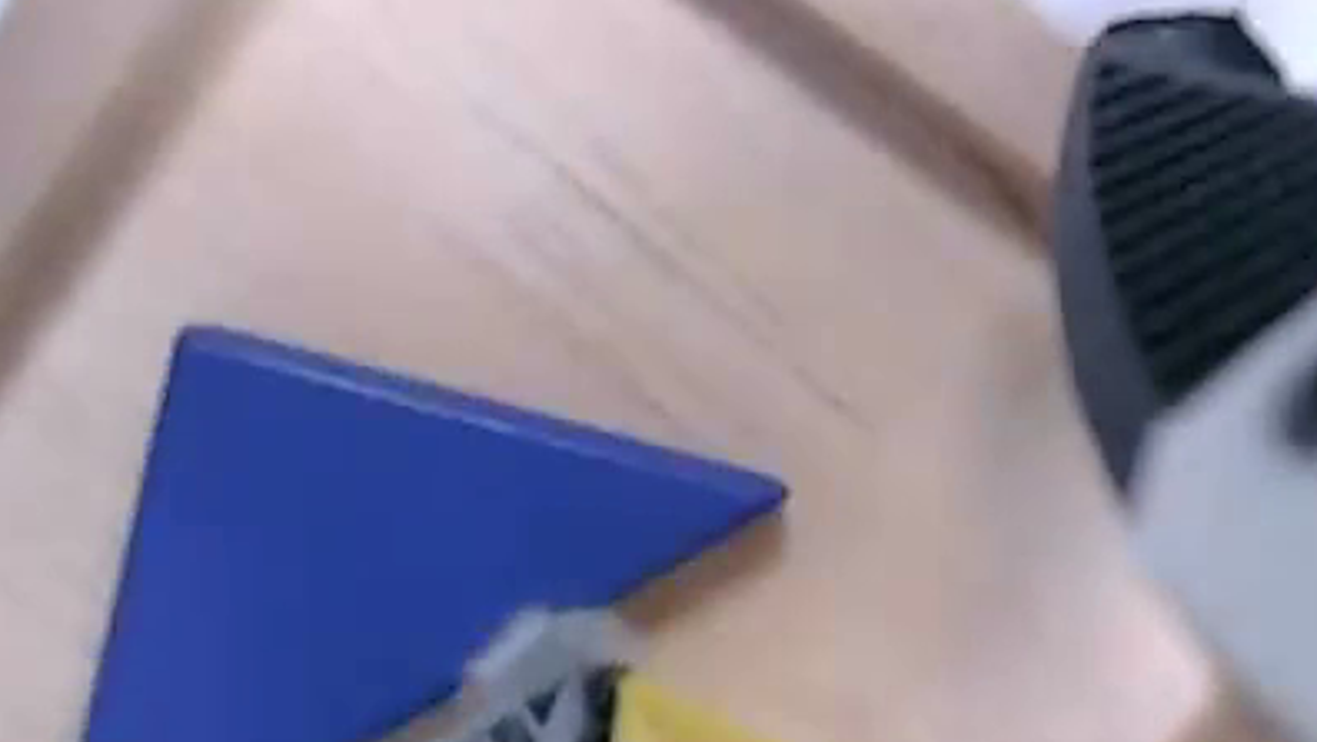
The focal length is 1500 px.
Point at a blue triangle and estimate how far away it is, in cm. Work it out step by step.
Location: (347, 570)
Edges: (195, 330), (420, 715)
Apparent size = √((420 − 195)² + (715 − 330)²) = 446 px
Real size ≈ 3.4 cm
Distance from the camera = focal length × real size ÷ apparent size = 1500 × 3.4 ÷ 446 = 11.4 cm
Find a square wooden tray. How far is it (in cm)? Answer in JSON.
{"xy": [64, 91], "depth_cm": 11.8}
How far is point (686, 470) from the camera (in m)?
0.118
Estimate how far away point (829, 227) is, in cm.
12.5
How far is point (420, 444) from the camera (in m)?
0.116
